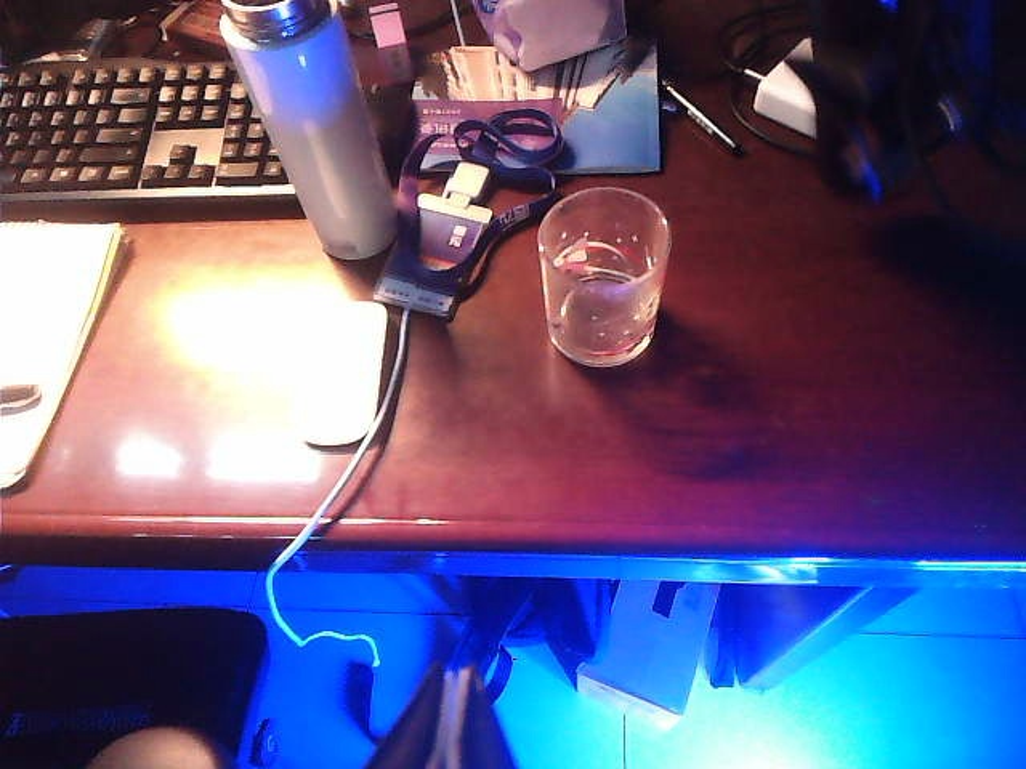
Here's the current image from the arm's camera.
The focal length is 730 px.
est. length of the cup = 11.5 centimeters
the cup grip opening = 7.2 centimeters
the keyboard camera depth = 60.2 centimeters
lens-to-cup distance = 47.0 centimeters
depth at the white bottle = 40.7 centimeters
